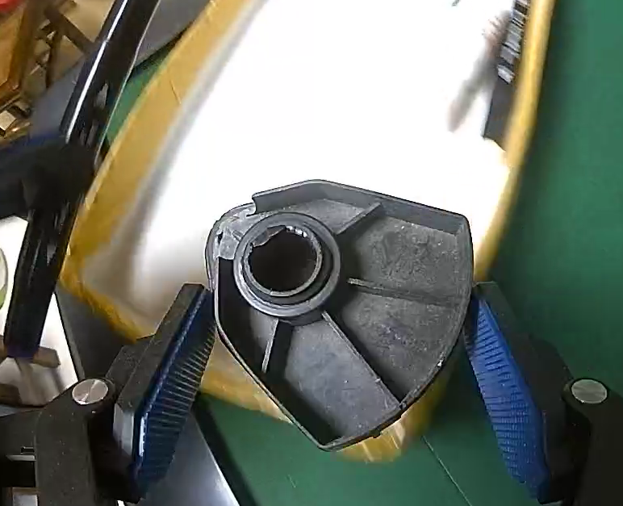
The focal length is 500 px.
Distance of the point at <215, 247> from camera < 26 centimetres?
Answer: Yes.
What's the depth of the point at <324, 424> in this frame?
Answer: Approx. 10.2 centimetres.
How far off is the point at <215, 247> from the point at <463, 35>?
Answer: Approx. 17.7 centimetres.
How far from the camera would you say the point at <67, 207> is?
Answer: Approx. 15.0 centimetres.
Between the point at <470, 117> and the point at <67, 207>, how far is it?
Answer: Approx. 17.8 centimetres.
